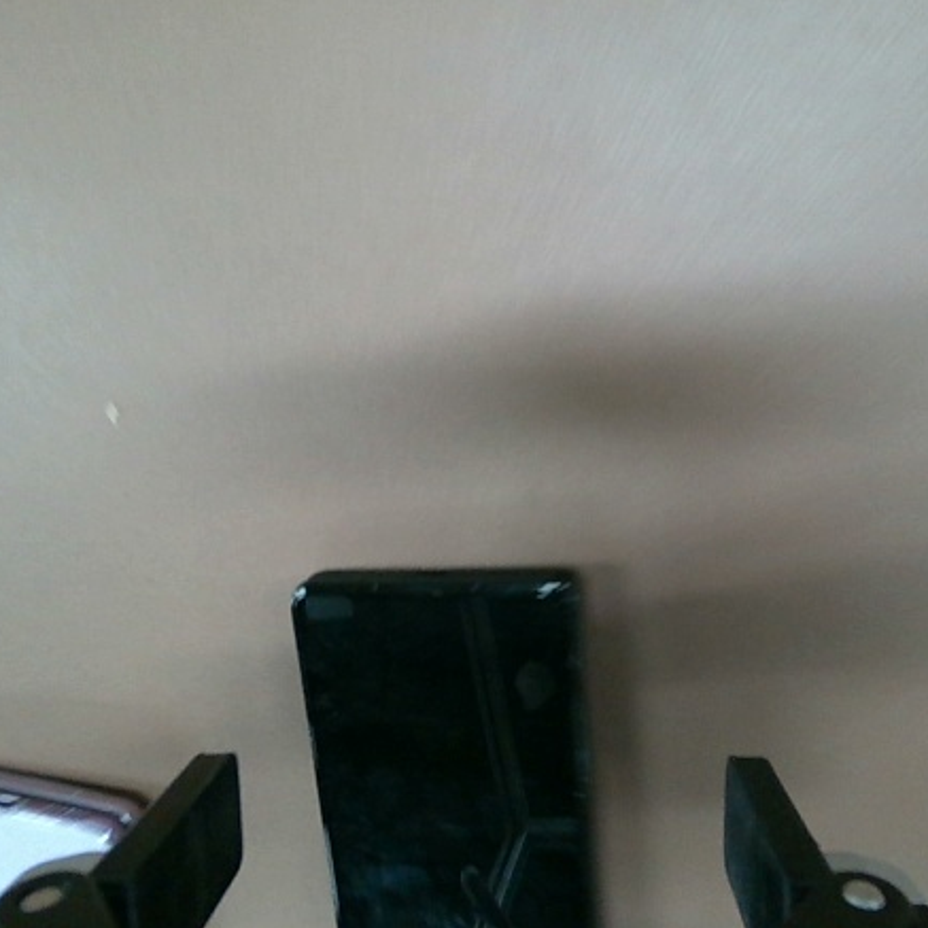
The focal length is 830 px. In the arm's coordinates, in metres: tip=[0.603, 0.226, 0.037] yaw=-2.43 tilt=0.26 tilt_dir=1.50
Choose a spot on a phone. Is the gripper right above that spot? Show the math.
Phone: at (440, 676)
Spot straight below the gripper: (516, 691)
Error right in the image ≈ -0.018 m
Error up in the image ≈ 0.002 m
Image right, in the arm's axes = (cos(yaw), sin(yaw)) = (cos(-2.43), sin(-2.43)) = (-0.757, -0.653)
Image up, in the arm's axes = (-sin(yaw), cos(yaw)) = (0.653, -0.757)
Move = error right * image right + error up * image up = -0.018 * (-0.757, -0.653) + 0.002 * (0.653, -0.757) = (0.015, 0.010) m
New position = tip + move = (0.603, 0.226) + (0.015, 0.010) = (0.618, 0.236) m
Distance to move = sqrt(0.015^2 + 0.010^2) = 0.018 m
Lined up (within 0.02 m)? 0.018 < 0.02, so yes
